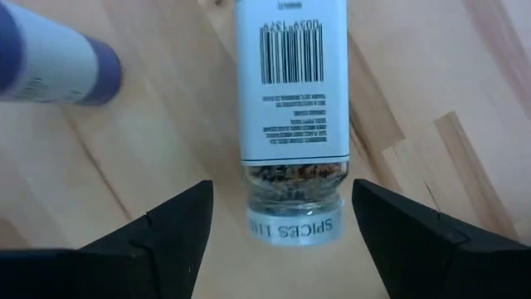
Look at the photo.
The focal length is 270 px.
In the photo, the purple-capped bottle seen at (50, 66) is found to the left of the gripper.
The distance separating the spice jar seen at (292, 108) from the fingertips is 34 mm.
